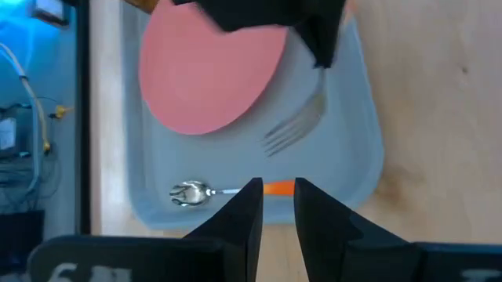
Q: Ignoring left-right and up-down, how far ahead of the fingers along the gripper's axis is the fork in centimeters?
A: About 17.8 cm
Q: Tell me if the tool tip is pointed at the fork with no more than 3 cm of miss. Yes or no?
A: No
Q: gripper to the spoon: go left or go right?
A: Left
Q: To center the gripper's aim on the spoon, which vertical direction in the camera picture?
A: Down
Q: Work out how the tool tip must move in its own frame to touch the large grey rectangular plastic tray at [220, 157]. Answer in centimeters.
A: Left: 5.3 cm, down: 7.6 cm, forward: 21.0 cm
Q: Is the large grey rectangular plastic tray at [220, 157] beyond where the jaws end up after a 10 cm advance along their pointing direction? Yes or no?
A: Yes
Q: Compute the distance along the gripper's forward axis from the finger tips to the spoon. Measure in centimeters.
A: About 20.2 cm
